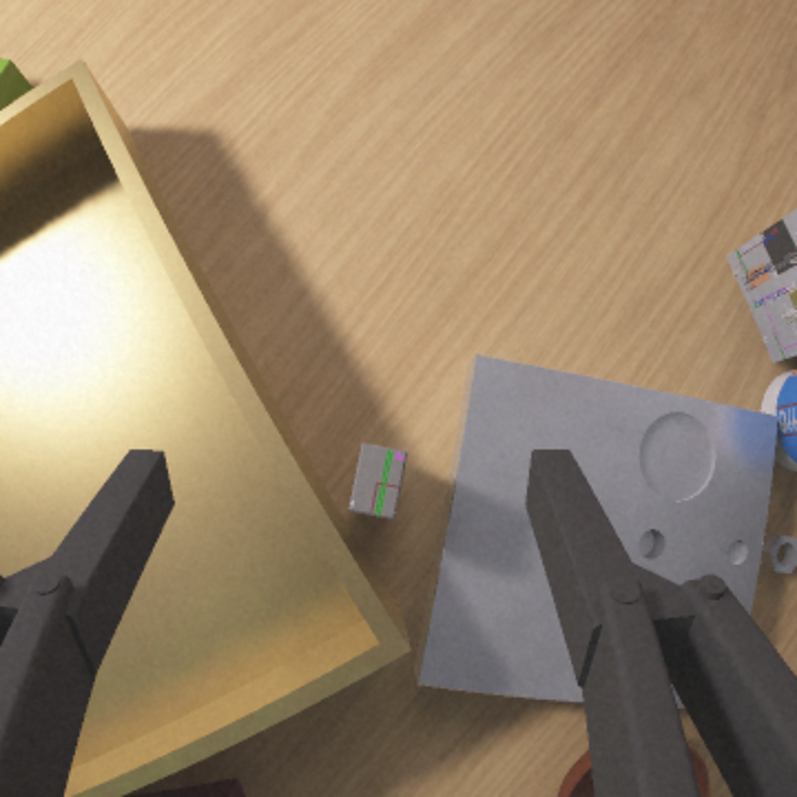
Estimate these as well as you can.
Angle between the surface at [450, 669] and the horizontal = 0 degrees
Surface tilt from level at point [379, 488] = 0 degrees
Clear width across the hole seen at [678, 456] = 4 centimetres
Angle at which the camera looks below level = 82 degrees
